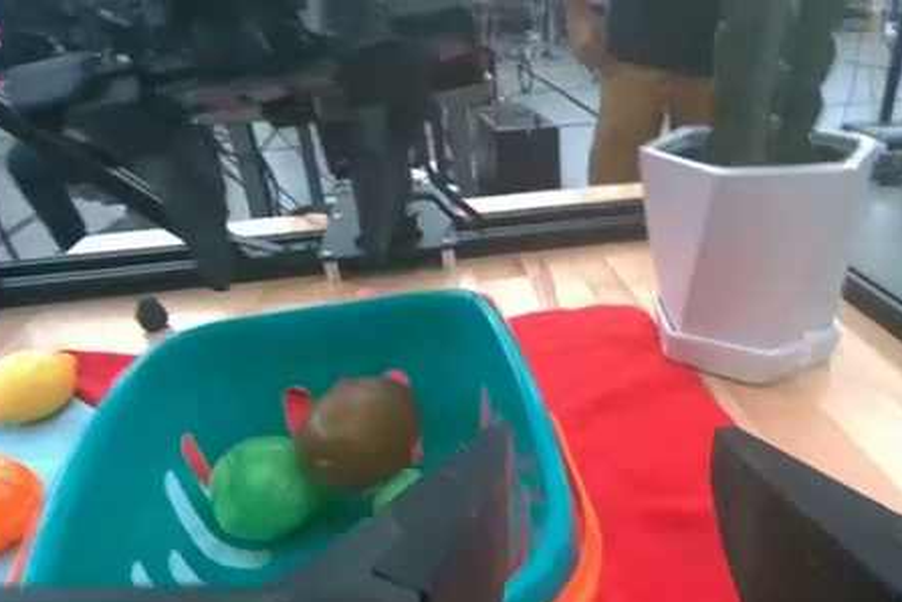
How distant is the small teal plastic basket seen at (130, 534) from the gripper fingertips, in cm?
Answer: 22.2
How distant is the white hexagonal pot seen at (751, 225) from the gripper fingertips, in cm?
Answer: 30.4
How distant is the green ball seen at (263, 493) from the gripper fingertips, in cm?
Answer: 23.5
